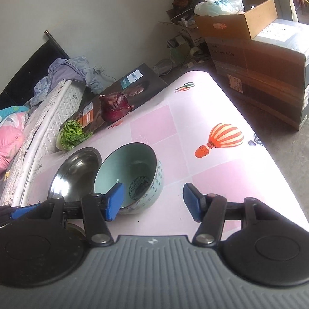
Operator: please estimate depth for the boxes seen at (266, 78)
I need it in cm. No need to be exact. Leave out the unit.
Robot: 61
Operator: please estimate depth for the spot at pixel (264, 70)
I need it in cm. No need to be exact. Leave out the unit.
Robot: 59
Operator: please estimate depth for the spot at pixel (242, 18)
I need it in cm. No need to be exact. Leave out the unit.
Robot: 46
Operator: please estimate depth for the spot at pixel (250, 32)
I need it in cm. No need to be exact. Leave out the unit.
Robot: 50
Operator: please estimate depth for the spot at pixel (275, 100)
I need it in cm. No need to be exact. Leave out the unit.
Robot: 66
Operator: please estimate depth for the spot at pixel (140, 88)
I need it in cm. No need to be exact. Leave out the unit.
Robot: 62
